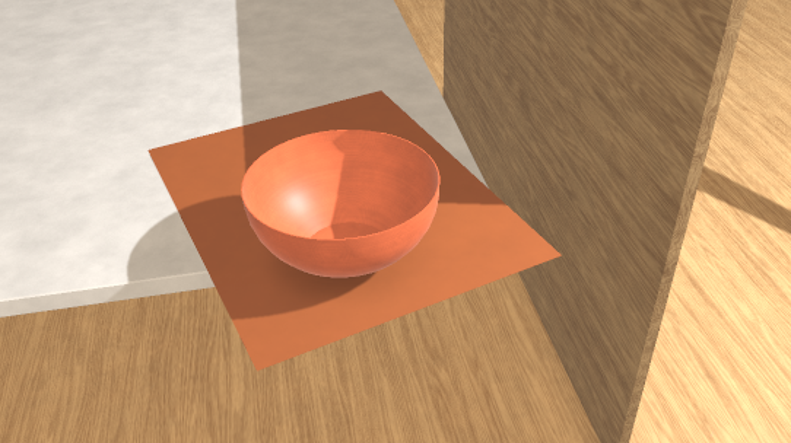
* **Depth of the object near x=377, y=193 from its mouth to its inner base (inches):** 4
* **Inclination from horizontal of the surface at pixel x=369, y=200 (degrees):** 42
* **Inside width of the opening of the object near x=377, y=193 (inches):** 10
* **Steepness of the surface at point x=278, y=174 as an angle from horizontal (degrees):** 75
